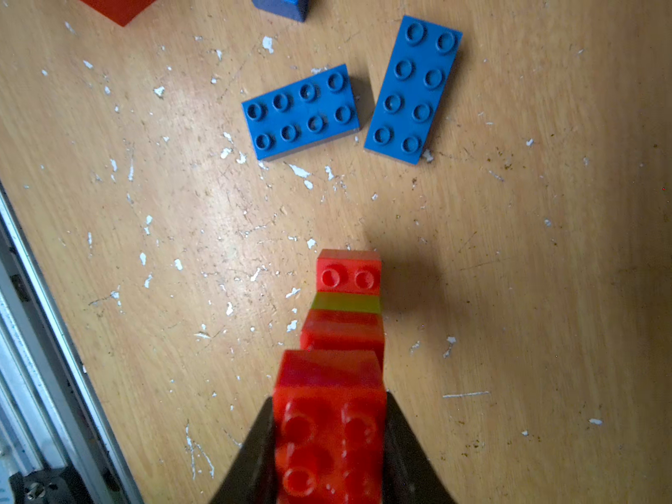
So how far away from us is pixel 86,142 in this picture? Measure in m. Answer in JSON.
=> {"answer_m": 0.192}
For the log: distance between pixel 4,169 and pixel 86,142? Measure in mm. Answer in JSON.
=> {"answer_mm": 79}
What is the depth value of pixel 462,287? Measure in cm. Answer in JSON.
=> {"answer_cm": 19.2}
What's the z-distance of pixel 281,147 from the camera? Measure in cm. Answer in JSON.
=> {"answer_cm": 16.3}
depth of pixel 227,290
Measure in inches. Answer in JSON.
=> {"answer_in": 8.2}
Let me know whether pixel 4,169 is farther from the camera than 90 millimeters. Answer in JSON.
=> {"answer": true}
